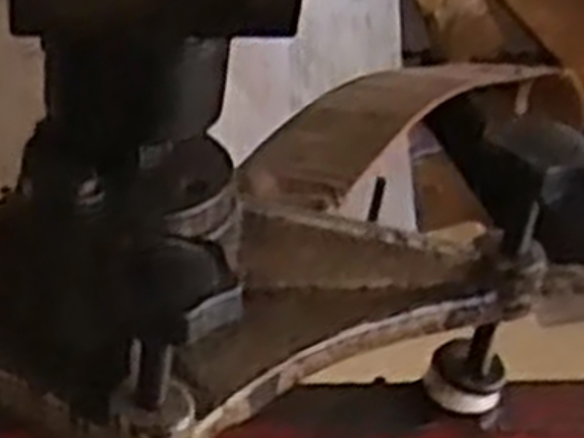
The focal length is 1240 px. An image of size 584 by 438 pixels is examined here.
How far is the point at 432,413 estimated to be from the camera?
424 mm

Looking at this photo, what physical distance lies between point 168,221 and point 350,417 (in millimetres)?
112

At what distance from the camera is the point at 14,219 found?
33.7 cm

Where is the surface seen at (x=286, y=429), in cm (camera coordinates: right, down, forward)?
(-0.2, 6.6, 39.3)

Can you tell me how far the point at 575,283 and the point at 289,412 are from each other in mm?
351

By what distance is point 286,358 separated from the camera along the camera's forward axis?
0.351 metres

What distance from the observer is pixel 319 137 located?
19.78 inches

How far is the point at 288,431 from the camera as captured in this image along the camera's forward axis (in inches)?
15.46

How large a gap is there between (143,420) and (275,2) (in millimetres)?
106

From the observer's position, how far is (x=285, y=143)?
19.85 inches

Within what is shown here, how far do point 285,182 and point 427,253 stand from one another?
108 millimetres

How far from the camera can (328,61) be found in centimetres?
77.7

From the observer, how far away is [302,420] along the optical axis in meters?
0.395

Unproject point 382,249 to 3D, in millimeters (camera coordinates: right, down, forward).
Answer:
(26, 9, 376)

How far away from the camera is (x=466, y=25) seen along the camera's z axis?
0.833 metres

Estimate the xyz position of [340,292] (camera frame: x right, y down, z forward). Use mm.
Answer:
(14, 22, 377)
